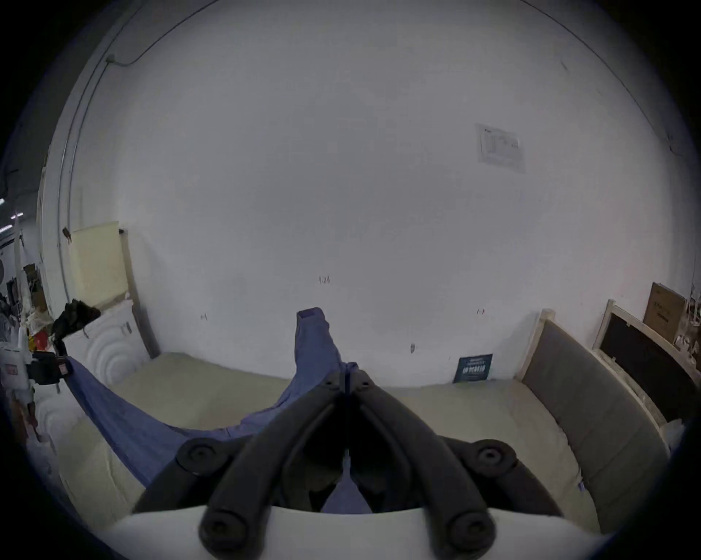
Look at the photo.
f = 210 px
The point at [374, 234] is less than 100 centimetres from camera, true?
yes

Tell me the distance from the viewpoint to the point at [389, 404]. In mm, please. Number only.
71

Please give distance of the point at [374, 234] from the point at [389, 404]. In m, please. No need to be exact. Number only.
0.64

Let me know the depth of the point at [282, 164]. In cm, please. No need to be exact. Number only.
63

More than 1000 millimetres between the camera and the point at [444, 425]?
no

